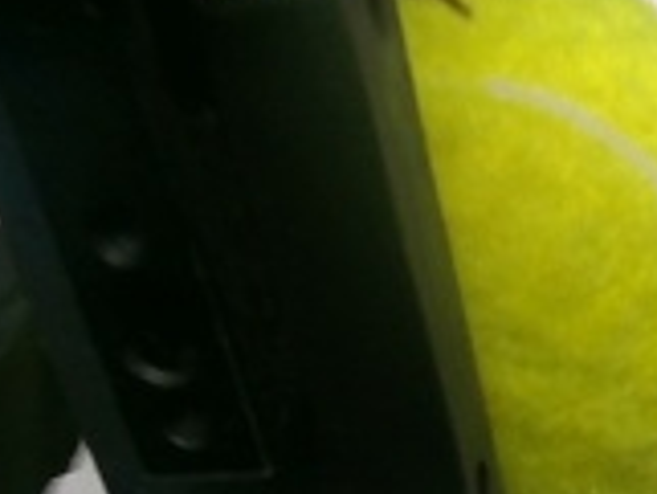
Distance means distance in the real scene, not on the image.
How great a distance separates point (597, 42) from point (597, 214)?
0.040 ft

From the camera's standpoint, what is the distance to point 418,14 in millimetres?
58

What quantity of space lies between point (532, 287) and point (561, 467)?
12 mm

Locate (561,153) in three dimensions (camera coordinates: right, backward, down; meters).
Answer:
(0.014, -0.053, -0.006)

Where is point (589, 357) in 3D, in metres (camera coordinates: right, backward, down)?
(0.015, -0.052, 0.007)

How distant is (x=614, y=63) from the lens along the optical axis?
0.184 feet

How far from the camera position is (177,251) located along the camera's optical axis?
0.127 ft

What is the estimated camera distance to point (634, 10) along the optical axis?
2.39 inches

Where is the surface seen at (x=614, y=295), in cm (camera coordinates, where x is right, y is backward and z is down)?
(1.7, -5.2, 0.3)

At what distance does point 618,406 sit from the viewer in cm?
5.3

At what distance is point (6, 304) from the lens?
7.4 centimetres

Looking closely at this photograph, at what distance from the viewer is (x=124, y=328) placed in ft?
0.135

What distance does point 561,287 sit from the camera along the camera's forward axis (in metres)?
0.052

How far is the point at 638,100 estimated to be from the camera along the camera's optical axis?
5.5 centimetres
